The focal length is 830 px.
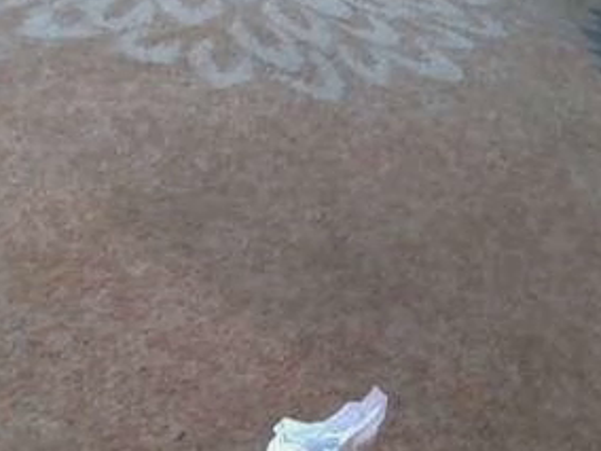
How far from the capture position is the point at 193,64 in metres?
0.461

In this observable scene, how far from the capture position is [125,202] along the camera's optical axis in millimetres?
351

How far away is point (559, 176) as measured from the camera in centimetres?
45.9

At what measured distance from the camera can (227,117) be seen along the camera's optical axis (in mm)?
426

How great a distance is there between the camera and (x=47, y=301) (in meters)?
0.293

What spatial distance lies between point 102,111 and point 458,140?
191mm

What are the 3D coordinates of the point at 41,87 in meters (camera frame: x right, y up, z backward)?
(-0.125, 0.066, -0.406)

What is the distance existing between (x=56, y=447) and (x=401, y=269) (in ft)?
0.560

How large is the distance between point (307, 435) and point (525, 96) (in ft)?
1.118

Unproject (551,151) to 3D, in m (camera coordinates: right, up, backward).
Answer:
(0.141, 0.041, -0.479)

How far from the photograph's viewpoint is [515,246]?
1.295 ft

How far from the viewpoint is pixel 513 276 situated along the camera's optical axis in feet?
1.230

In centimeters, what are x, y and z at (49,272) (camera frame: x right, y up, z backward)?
(-9.3, -1.8, -30.5)

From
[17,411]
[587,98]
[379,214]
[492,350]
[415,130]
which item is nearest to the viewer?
[17,411]

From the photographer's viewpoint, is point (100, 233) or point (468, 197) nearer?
point (100, 233)

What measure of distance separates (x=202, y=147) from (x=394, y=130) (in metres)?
0.114

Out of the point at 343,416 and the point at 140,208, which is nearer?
the point at 343,416

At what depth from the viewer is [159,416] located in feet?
0.864

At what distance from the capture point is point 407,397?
11.73 inches

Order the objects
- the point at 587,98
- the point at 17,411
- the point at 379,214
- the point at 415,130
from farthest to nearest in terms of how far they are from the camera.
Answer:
1. the point at 587,98
2. the point at 415,130
3. the point at 379,214
4. the point at 17,411

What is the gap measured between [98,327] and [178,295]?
3.6 centimetres

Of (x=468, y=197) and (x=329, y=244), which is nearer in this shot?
(x=329, y=244)

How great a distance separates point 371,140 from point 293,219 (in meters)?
0.091
